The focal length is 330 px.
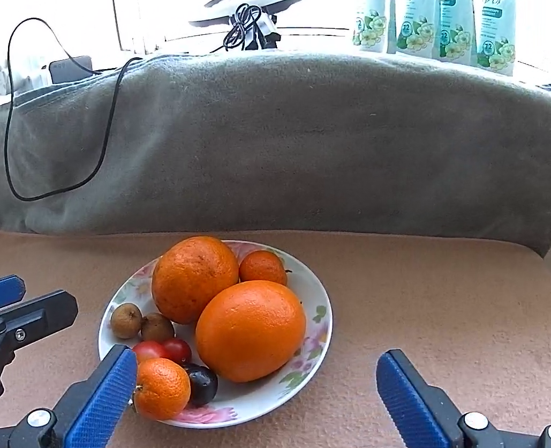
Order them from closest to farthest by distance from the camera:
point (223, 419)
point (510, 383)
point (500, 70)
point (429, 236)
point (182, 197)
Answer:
point (223, 419), point (510, 383), point (182, 197), point (429, 236), point (500, 70)

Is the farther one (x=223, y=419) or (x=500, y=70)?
(x=500, y=70)

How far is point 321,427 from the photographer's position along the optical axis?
185 millimetres

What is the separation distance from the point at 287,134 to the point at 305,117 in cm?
2.2

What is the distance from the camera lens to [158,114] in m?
0.27

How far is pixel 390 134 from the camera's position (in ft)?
0.88

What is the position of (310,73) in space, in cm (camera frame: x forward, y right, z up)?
(24.8, 2.9, 12.3)

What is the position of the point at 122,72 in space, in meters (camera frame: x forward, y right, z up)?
(0.273, -0.145, 0.152)

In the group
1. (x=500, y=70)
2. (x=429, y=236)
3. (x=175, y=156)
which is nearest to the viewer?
(x=175, y=156)

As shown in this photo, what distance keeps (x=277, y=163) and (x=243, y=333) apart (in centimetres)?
15.7

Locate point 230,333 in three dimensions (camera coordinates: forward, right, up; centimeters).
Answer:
(18.9, -2.7, -6.5)

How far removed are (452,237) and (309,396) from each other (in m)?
0.23

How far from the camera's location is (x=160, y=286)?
221mm

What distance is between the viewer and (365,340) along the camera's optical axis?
0.24 metres

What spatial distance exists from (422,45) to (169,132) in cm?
34.9

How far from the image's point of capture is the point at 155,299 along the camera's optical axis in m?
0.23

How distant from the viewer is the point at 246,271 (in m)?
0.25

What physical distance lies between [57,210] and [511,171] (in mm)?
512

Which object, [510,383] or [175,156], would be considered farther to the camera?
[175,156]

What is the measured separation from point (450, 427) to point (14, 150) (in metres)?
0.45

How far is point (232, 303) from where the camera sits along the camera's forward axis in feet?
0.65

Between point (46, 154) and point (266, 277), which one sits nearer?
point (266, 277)

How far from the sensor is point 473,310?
0.833 ft
